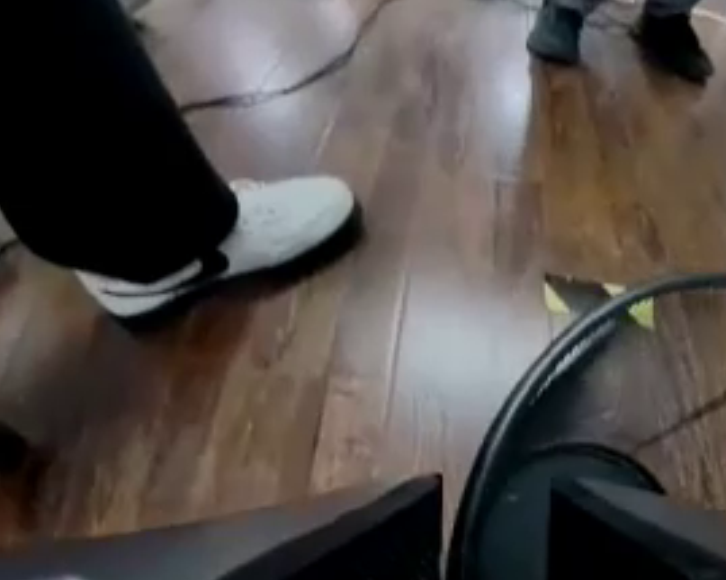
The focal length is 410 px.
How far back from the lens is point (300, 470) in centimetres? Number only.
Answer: 42.5
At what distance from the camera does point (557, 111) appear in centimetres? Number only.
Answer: 66.0
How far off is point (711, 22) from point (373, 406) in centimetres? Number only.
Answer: 148.8
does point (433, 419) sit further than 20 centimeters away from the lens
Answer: Yep.
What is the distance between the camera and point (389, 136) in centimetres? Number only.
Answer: 68.2
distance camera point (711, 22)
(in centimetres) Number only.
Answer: 83.8
